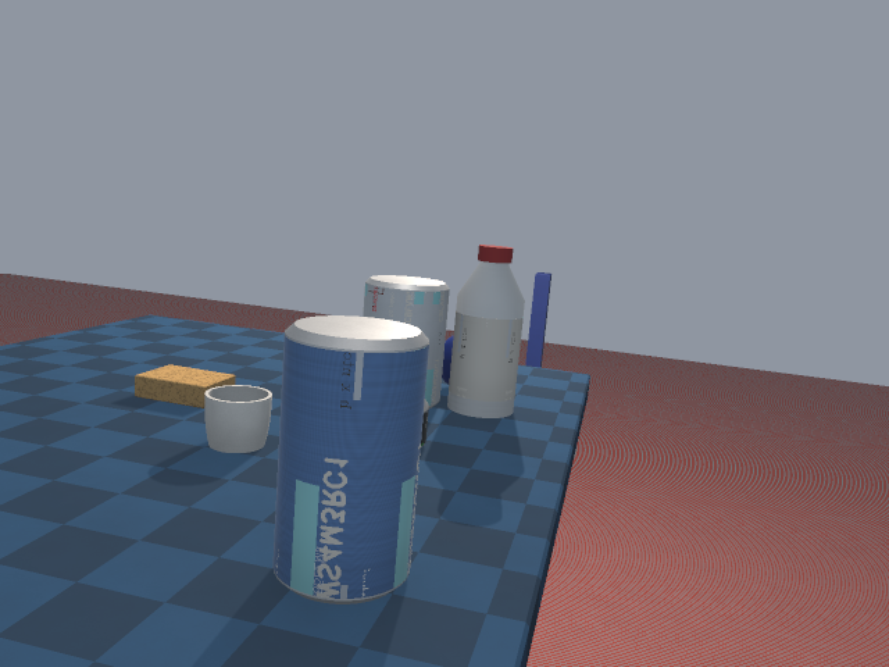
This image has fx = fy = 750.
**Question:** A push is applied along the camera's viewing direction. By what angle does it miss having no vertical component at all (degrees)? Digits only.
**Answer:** 10

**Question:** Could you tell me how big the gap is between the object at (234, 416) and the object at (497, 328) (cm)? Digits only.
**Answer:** 17.9

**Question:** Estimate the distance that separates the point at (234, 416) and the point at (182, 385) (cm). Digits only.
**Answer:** 12.5

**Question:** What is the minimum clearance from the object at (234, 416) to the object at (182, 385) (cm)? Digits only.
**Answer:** 6.7

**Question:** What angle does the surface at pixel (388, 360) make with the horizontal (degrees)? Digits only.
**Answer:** 90

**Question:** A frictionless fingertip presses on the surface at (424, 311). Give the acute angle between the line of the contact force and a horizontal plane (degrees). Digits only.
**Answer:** 0

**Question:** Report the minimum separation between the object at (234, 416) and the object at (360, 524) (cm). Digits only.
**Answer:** 13.9

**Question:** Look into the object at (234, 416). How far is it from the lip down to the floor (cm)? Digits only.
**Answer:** 3.1

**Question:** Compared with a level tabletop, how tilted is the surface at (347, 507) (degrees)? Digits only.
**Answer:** 90

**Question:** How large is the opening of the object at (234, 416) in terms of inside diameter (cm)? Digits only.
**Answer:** 4.1

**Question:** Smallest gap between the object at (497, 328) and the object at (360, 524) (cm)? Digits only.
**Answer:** 26.2

